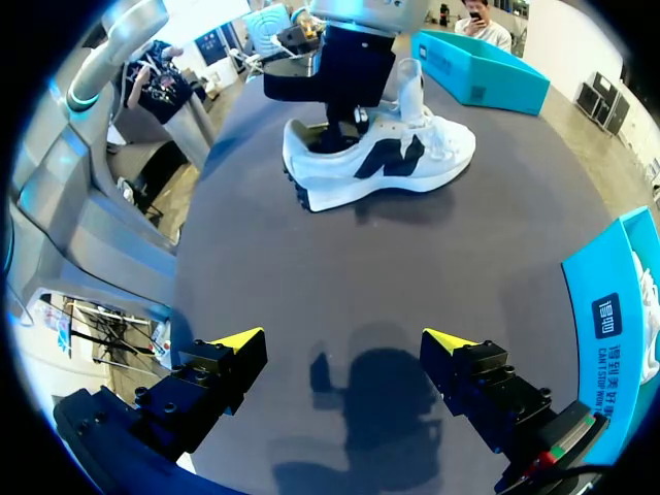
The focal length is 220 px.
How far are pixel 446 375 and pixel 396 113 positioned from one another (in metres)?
0.27

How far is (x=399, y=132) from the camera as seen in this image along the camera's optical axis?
8.66 inches

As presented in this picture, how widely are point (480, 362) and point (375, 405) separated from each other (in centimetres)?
17.8

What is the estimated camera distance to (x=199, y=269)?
0.30 metres

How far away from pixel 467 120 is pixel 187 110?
5.266 ft

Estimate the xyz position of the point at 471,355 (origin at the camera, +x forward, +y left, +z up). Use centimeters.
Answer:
(7.3, -5.4, -4.3)

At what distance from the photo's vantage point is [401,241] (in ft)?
0.87

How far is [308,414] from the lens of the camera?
0.654ft

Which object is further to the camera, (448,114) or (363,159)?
(448,114)

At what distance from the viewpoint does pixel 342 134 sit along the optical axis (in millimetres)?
176

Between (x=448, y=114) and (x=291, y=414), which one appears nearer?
(x=291, y=414)

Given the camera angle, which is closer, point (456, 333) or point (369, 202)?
point (456, 333)

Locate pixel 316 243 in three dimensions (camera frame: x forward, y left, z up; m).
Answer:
(0.282, 0.037, 0.013)

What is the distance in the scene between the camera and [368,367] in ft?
0.70

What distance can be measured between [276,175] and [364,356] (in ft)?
1.02

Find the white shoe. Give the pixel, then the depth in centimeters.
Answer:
[411, 165], 25.2 centimeters

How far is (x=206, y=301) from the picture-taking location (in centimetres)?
27.5

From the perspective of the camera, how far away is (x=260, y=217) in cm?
31.7

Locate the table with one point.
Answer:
[308,258]
